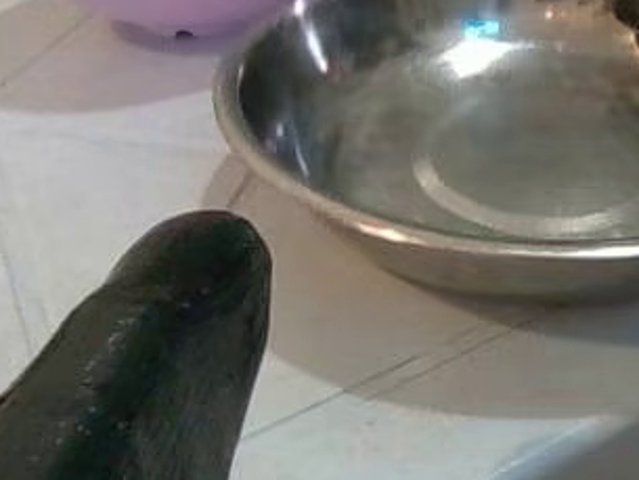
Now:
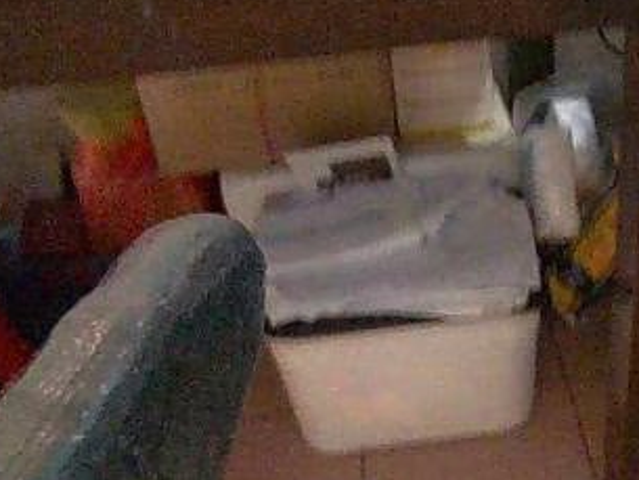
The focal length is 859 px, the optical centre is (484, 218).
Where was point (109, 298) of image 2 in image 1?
on the gripper
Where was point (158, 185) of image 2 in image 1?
out of view
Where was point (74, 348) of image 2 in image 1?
on the gripper
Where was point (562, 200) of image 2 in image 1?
hidden
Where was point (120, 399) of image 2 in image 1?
on the gripper
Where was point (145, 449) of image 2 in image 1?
on the gripper
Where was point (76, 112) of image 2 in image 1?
out of view
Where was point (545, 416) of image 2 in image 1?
out of view
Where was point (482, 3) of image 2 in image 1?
out of view
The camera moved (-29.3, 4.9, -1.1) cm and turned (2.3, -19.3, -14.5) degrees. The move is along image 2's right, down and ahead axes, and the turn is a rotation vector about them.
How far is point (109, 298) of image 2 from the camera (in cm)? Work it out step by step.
Match in image 1: it moves with the camera, so can't triangulate
Estimated depth: about 7.5 cm
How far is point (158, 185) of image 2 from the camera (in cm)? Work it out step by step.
Match in image 1: out of view, so can't triangulate
Estimated depth: about 109.9 cm
